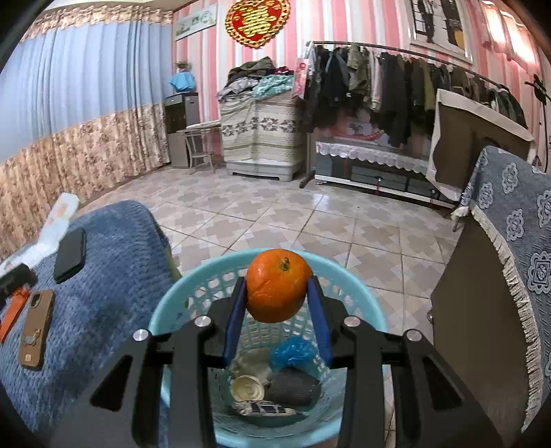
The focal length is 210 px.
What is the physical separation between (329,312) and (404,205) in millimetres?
1831

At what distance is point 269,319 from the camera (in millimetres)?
109

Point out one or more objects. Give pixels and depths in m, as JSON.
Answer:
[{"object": "round orange fruit", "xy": [277, 289], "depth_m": 0.106}, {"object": "pale-blue perforated plastic basket", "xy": [165, 310], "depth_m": 0.199}]

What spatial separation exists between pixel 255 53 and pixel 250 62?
0.390 metres

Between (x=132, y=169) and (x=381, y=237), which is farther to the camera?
(x=132, y=169)

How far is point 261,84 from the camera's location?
156.4 centimetres

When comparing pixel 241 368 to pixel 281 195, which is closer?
pixel 241 368

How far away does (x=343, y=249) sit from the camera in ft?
3.580

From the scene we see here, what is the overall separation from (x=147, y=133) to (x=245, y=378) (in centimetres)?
297.4

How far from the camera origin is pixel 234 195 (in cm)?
170.9

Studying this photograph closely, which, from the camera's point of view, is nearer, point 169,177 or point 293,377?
point 293,377

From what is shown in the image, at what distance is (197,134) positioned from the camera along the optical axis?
7.598 ft

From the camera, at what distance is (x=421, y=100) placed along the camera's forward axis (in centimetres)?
107.6

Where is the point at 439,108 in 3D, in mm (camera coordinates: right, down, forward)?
(1092, -791, 944)

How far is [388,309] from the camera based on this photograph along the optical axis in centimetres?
73.8

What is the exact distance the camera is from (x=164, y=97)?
2238mm

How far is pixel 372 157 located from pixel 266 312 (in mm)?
1803

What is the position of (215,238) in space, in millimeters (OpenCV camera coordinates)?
(-354, 69, 1192)
